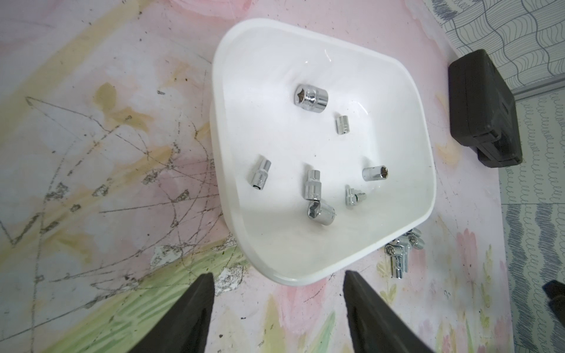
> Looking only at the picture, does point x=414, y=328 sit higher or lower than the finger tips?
Lower.
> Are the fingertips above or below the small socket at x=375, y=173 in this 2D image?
Below.
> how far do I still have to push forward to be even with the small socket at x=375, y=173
16.2 centimeters.
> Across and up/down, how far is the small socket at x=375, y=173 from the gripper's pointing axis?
12.3 centimeters right / 2.6 centimeters down.
